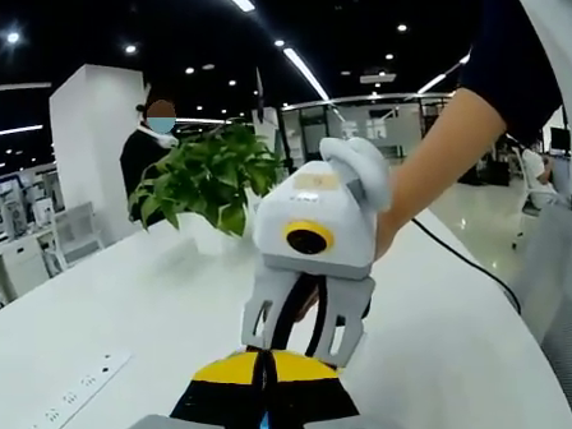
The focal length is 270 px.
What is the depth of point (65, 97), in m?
2.459
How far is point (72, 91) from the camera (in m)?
2.394
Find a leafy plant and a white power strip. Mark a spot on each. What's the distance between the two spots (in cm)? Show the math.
Leafy plant: pixel (203, 178), depth ≈ 58.3 cm
White power strip: pixel (82, 390), depth ≈ 25.9 cm
Offset across the image ≈ 35.5 cm
Depth offset = 58.3 - 25.9 = 32.4 cm
Distance = √(offset across the image² + depth offset²) = √(35.5² + 32.4²) = 48.1 cm
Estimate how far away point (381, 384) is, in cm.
23.3
